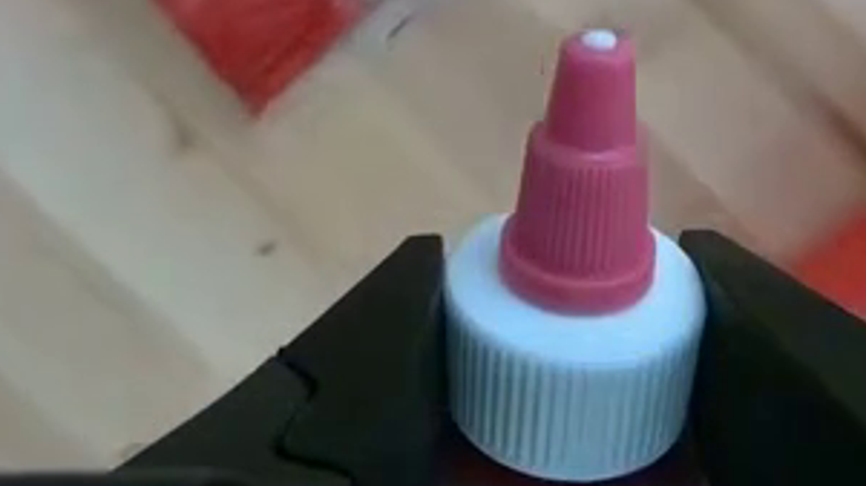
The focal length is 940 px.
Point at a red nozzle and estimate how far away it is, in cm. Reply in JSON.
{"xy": [576, 257], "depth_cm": 9.0}
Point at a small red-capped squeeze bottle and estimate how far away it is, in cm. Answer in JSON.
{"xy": [571, 475], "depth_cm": 9.0}
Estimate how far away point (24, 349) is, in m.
0.264
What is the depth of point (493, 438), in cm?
9.1
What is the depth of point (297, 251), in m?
0.264
